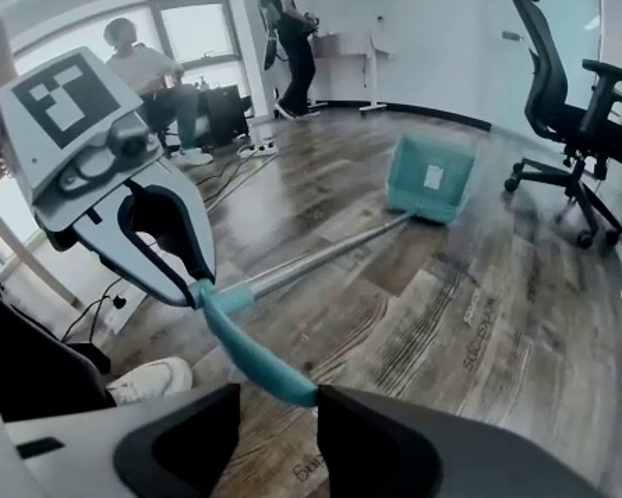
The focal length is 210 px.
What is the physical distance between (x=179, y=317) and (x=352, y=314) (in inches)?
15.53

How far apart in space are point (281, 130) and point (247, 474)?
2258mm

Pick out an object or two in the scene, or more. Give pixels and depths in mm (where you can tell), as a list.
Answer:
- pole [313, 258]
- pan [430, 176]: 608 mm
- black office chair [578, 117]

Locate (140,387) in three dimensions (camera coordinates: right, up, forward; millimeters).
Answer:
(-289, -227, 237)

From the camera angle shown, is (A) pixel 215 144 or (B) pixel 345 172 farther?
(A) pixel 215 144

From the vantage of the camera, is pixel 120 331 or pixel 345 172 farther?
pixel 345 172

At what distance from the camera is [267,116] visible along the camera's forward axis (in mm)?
2623

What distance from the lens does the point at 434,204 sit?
61.1cm

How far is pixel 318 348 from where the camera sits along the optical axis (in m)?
0.354

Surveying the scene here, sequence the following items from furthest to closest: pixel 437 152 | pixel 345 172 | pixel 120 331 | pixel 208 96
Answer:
pixel 208 96 → pixel 345 172 → pixel 437 152 → pixel 120 331

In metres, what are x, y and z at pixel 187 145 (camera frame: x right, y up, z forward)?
(-0.861, 0.783, 1.329)

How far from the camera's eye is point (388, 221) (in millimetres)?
639

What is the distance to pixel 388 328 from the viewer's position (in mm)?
374

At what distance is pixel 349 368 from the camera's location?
0.321 meters

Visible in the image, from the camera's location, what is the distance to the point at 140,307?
1.443 ft

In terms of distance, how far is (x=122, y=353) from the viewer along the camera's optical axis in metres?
0.337

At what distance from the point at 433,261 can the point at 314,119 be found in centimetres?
226.9

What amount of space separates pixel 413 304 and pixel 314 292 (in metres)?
0.212
